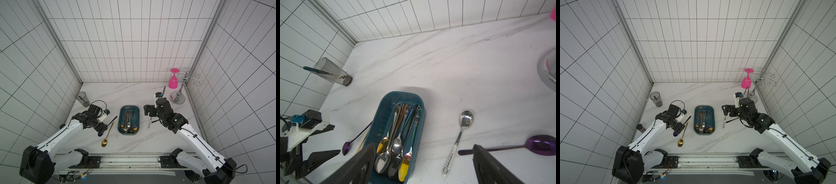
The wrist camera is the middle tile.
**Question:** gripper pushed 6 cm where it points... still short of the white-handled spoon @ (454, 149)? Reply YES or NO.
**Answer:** YES.

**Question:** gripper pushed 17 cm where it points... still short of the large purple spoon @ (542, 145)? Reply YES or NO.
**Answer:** NO.

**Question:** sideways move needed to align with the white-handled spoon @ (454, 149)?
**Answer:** Right by 8.3 cm.

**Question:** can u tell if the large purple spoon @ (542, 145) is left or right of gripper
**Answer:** Right.

